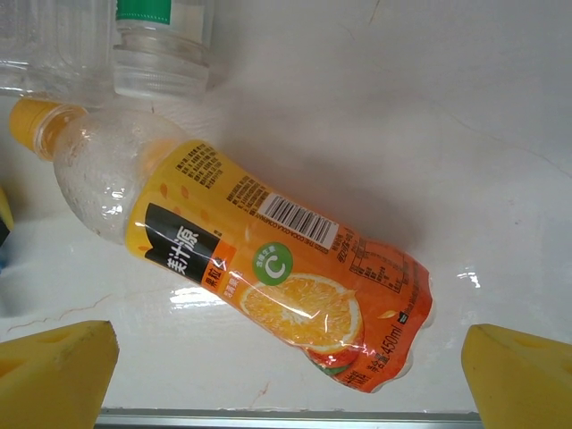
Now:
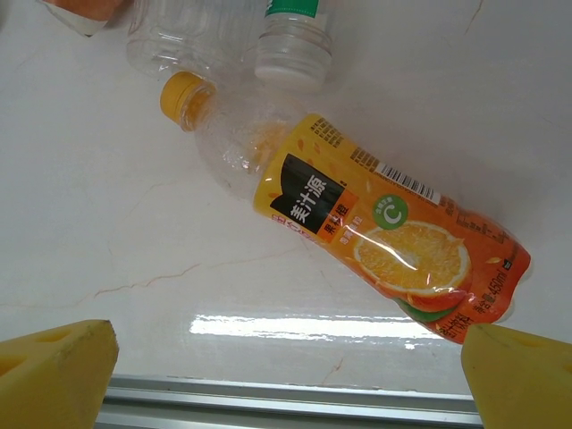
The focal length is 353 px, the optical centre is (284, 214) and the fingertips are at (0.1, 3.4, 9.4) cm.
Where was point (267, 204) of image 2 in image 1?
[142, 255]
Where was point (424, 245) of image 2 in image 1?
[310, 301]
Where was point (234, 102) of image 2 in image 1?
[90, 134]
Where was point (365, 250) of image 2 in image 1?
[251, 305]
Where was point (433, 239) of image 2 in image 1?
[321, 293]
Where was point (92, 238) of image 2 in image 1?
out of view
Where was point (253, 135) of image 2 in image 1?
[111, 178]
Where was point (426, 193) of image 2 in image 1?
[318, 233]
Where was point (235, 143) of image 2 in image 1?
[93, 187]
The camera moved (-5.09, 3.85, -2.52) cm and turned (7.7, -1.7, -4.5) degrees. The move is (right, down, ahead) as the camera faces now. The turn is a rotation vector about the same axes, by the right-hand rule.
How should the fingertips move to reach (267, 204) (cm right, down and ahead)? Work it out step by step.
In image 1: (142, 255)
Lens distortion: small
Without the rotation = (142, 255) rotated by (-7.7, 1.7, 4.5) degrees = (146, 292)
Parallax in x = 146 − 267 = -121 px
Pixels from centre = 146 − 284 = -138 px
Depth = (focal length × move right − pixels from centre × move ahead) / parallax = (353 × (-5.09) − (-138) × (-2.52)) / (-121) = (-1796.77 − 347.76) / (-121) = -2144.53 / (-121) = 17.7 cm
Right of the camera = (x − centre x) × depth / focal length = (267 − 284) × 17.7 / 353 = -0.9 cm
Down from the camera = (y − centre y) × depth / focal length = (204 − 214) × 17.7 / 353 = -0.5 cm
Offset = (right, down, depth) − fingertips = (-0.9, -0.5, 17.7) − (0.1, 3.4, 9.4) = (-1.0, -3.9, 8.3) cm
Would the fingertips close on that exact spot? no
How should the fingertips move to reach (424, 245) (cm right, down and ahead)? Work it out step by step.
In image 1: (310, 301)
Lens distortion: small
Without the rotation = (310, 301) rotated by (-7.7, 1.7, 4.5) degrees = (313, 356)
Parallax in x = 313 − 424 = -111 px
Pixels from centre = 313 − 284 = 29 px
Depth = (focal length × move right − pixels from centre × move ahead) / parallax = (353 × (-5.09) − 29 × (-2.52)) / (-111) = (-1796.77 − (-73.08)) / (-111) = -1723.69 / (-111) = 15.5 cm
Right of the camera = (x − centre x) × depth / focal length = (424 − 284) × 15.5 / 353 = 6.1 cm
Down from the camera = (y − centre y) × depth / focal length = (245 − 214) × 15.5 / 353 = 1.4 cm
Offset = (right, down, depth) − fingertips = (6.1, 1.4, 15.5) − (0.1, 3.4, 9.4) = (6.0, -2.0, 6.1) cm
Would the fingertips close on that exact spot? no
